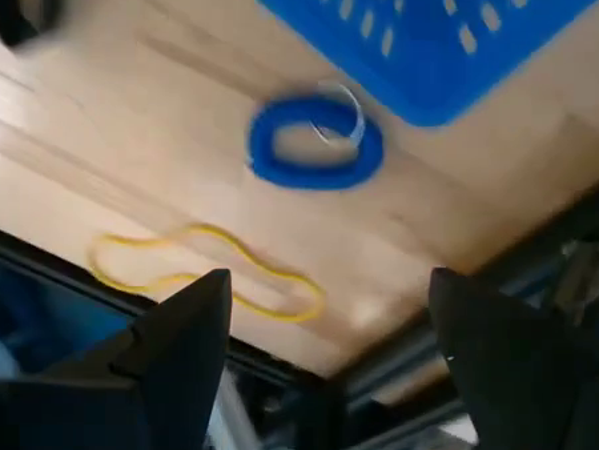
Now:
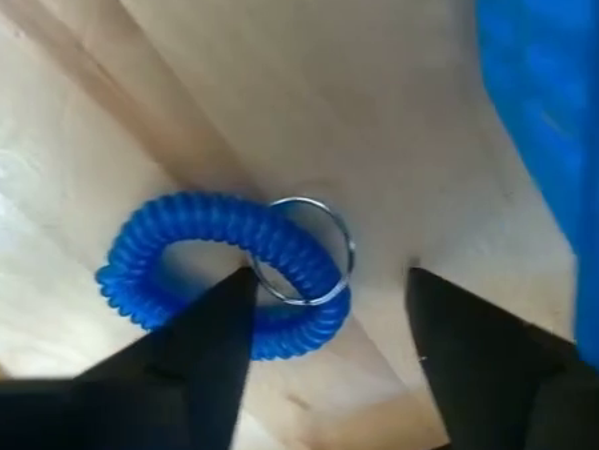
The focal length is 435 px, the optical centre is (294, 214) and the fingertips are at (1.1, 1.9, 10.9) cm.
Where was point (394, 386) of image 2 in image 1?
[457, 189]
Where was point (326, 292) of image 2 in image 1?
[353, 128]
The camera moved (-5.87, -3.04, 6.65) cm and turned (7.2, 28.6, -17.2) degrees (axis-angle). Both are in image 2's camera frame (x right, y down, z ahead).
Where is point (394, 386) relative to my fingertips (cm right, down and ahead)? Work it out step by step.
Same point in image 1: (457, 189)
Lens distortion: small
Corrected for the turn = (457, 189) rotated by (-7.2, -28.6, 17.2) degrees = (227, 259)
Parallax in x = 227 − 394 = -167 px
Pixels from centre = 227 − 294 = -67 px
Depth = (focal length × move right − pixels from centre × move ahead) ÷ parallax = (435 × (-5.87) − (-67) × 6.65) ÷ (-167) = (-2553.45 − (-445.55)) ÷ (-167) = -2107.9 ÷ (-167) = 12.6 cm
Right of the camera = (x − centre x) × depth ÷ focal length = (394 − 294) × 12.6 ÷ 435 = 2.9 cm
Down from the camera = (y − centre y) × depth ÷ focal length = (386 − 214) × 12.6 ÷ 435 = 5.0 cm
From the fingertips = (right, down, depth) − fingertips = (2.9, 5.0, 12.6) − (1.1, 1.9, 10.9) = (1.8, 3.1, 1.7) cm
Between the fingers? no
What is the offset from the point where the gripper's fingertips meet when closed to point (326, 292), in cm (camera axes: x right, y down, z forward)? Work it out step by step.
Same point in image 1: (353, 128)
Lens distortion: small
Corrected for the turn = (353, 128) rotated by (-7.2, -28.6, 17.2) degrees = (148, 169)
Parallax in x = 148 − 326 = -178 px
Pixels from centre = 148 − 294 = -146 px
Depth = (focal length × move right − pixels from centre × move ahead) ÷ parallax = (435 × (-5.87) − (-146) × 6.65) ÷ (-178) = (-2553.45 − (-970.9)) ÷ (-178) = -1582.55 ÷ (-178) = 8.9 cm
Right of the camera = (x − centre x) × depth ÷ focal length = (326 − 294) × 8.9 ÷ 435 = 0.7 cm
Down from the camera = (y − centre y) × depth ÷ focal length = (292 − 214) × 8.9 ÷ 435 = 1.6 cm
From the fingertips = (right, down, depth) − fingertips = (0.7, 1.6, 8.9) − (1.1, 1.9, 10.9) = (-0.4, -0.3, -2.0) cm
Between the fingers? yes
